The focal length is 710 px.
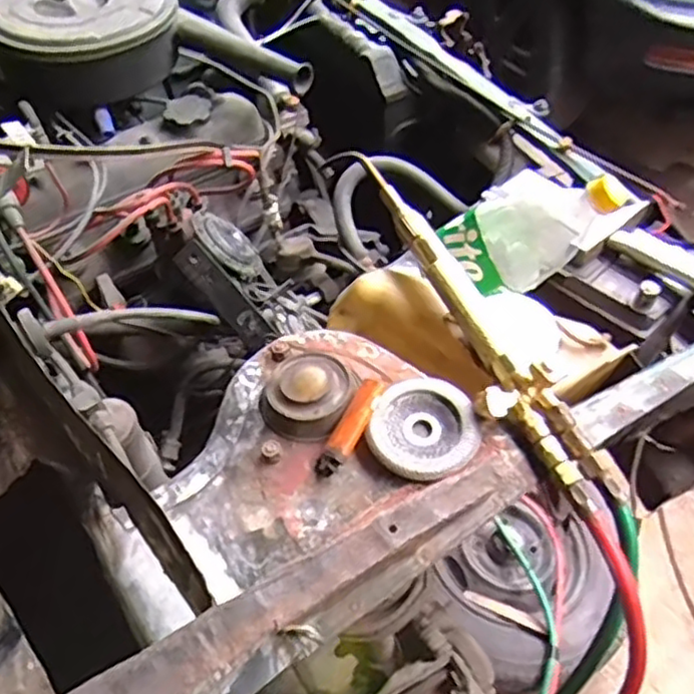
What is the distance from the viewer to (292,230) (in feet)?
3.38

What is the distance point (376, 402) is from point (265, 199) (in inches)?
18.13

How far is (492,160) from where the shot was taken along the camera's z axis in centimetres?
95.8

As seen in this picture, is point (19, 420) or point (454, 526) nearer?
point (454, 526)

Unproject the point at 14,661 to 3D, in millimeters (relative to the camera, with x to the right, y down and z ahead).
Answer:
(-230, 218, 489)

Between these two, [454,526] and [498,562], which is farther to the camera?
[498,562]

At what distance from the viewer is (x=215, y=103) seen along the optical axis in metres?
0.96

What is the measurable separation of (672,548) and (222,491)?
148.9cm

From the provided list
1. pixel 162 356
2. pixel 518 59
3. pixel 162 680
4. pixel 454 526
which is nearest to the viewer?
pixel 162 680

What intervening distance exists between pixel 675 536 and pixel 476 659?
0.98 meters

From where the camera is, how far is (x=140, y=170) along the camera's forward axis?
2.950 ft

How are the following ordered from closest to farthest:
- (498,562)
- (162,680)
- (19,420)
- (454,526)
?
1. (162,680)
2. (454,526)
3. (19,420)
4. (498,562)

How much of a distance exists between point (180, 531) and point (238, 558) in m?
0.05

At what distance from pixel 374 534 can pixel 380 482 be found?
0.06 m

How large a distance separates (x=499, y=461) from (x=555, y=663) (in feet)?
3.18

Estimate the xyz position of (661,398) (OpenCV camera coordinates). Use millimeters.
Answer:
(255, 42, 573)

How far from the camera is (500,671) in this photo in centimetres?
132.7

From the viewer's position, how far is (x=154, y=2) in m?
0.93

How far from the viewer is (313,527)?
1.621 ft

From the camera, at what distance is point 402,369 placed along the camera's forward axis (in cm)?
57.2

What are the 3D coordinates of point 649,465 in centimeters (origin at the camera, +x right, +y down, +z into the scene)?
(46.3, 18.2, 108.1)

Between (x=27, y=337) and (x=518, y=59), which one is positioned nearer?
(x=27, y=337)

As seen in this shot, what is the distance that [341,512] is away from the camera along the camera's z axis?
49.8cm
